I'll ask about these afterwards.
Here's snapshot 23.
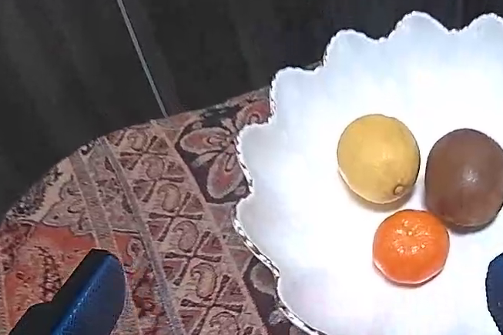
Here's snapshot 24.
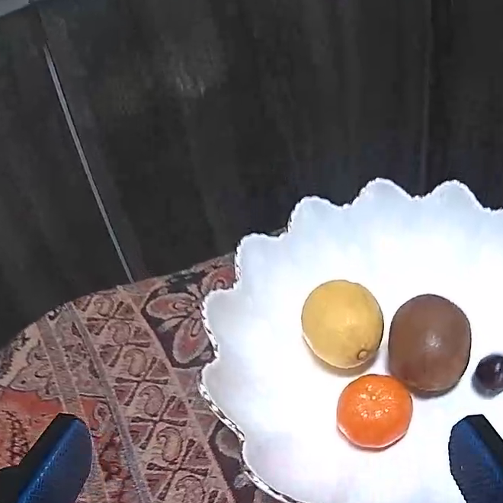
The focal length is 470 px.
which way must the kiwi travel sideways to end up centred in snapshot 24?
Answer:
left
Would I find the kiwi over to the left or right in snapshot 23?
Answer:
right
